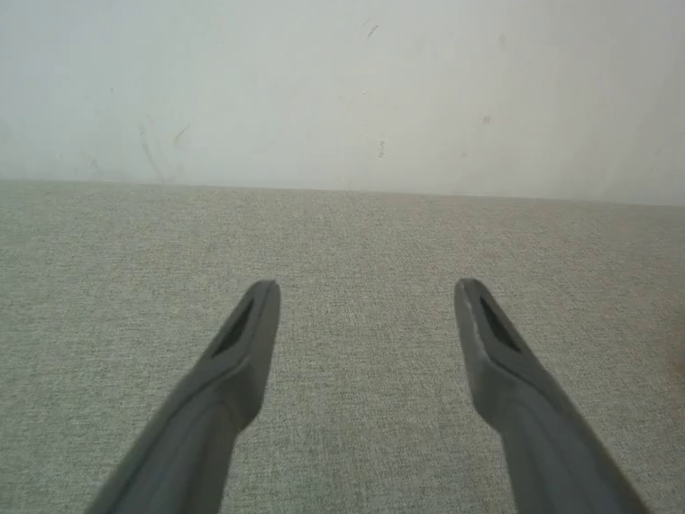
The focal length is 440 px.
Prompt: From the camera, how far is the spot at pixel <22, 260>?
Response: 0.278 m

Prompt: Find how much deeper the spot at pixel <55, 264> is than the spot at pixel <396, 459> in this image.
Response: 0.090 m

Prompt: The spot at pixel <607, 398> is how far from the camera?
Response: 0.219 m

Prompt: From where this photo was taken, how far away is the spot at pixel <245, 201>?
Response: 0.371 m

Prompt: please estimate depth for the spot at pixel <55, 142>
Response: 0.497 m

